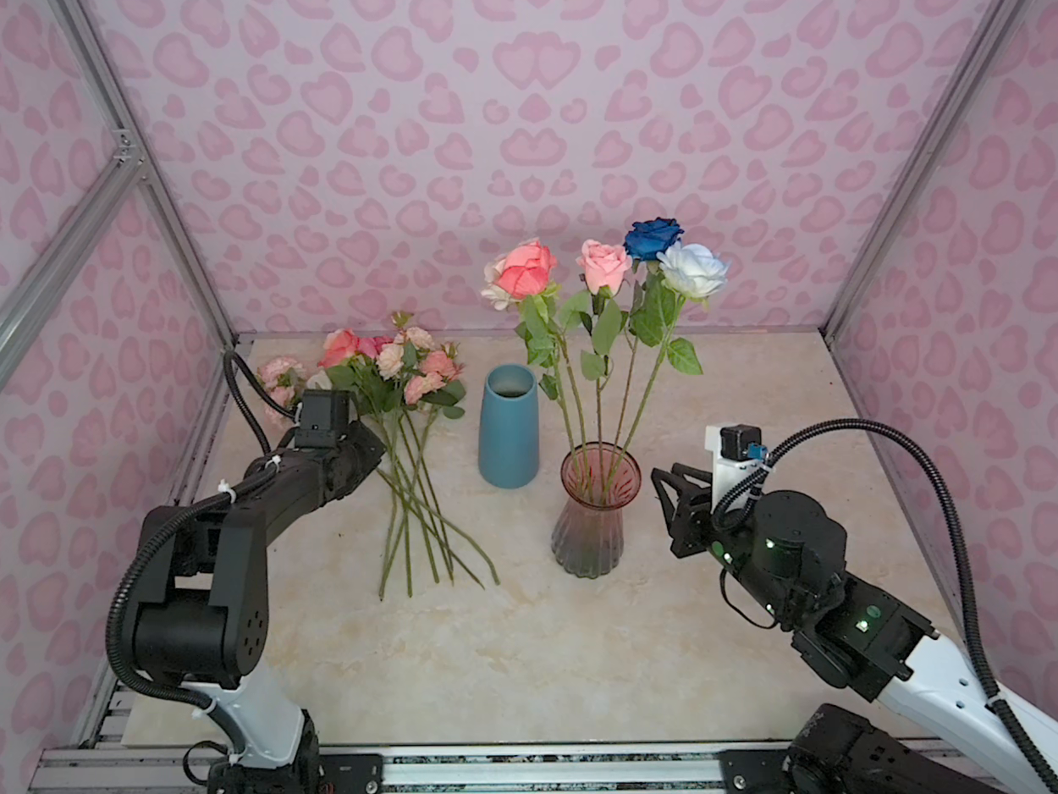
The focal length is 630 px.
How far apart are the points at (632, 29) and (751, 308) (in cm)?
58.6
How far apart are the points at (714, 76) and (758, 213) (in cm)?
26.3
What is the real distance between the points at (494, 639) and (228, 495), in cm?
47.2
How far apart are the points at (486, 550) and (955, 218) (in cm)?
85.9
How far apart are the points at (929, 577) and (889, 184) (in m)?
0.621
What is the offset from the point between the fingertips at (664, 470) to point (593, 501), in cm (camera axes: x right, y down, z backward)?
-7.9, 3.9, -1.4
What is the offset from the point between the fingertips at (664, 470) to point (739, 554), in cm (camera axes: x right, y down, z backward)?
4.0, 6.6, 12.4
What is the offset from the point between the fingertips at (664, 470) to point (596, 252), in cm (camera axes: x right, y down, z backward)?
-8.2, -24.8, 2.2
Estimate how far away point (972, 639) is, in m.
0.505
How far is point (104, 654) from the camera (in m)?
0.902
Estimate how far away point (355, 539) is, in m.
0.961
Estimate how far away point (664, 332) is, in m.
0.718
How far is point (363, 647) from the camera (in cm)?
86.6
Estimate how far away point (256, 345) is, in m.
1.238
